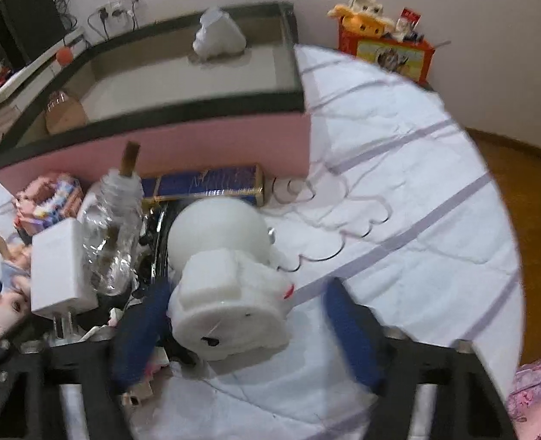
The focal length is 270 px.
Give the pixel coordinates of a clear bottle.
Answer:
[114, 229]

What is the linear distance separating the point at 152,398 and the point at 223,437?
3.8 cm

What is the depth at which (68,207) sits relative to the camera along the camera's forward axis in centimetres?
13.6

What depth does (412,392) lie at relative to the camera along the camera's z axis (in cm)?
5.1

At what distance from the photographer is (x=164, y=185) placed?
15.2 cm

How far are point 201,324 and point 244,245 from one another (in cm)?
3.5

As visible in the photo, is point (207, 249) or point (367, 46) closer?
point (207, 249)

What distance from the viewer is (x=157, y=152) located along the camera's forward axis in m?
0.143

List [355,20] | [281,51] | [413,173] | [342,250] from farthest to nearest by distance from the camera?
[355,20]
[281,51]
[413,173]
[342,250]

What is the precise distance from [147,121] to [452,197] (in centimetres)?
19.1

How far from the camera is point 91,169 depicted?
0.151 meters

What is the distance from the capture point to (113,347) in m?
0.067

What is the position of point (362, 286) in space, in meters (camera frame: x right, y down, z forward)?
(0.045, 0.033, 0.122)

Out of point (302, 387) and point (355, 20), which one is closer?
point (302, 387)

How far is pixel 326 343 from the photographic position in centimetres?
10.9

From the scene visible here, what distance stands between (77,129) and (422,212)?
0.216 m

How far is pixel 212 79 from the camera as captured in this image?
234 millimetres

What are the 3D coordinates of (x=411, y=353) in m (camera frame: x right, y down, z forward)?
(0.044, 0.041, 0.065)
